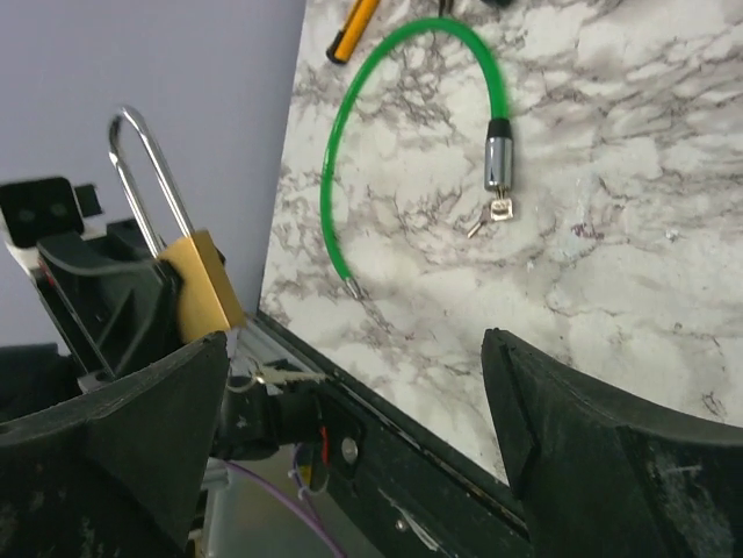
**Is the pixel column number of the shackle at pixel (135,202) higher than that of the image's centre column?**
no

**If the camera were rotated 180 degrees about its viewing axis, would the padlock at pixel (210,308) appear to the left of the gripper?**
no

